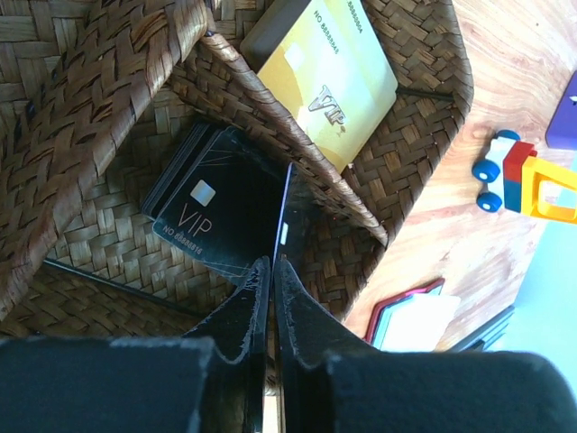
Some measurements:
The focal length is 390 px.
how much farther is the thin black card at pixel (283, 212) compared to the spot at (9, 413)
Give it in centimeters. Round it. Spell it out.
Eighteen centimetres.
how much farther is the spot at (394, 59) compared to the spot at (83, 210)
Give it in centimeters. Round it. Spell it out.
Six centimetres.
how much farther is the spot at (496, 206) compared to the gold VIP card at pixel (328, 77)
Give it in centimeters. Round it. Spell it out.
Twenty-nine centimetres.
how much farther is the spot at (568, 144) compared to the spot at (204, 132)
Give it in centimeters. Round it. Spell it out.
Forty-three centimetres.
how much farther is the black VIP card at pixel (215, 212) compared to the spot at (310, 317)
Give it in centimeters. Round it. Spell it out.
Nine centimetres.
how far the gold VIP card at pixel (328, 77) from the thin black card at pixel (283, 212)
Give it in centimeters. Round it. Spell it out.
Seven centimetres.
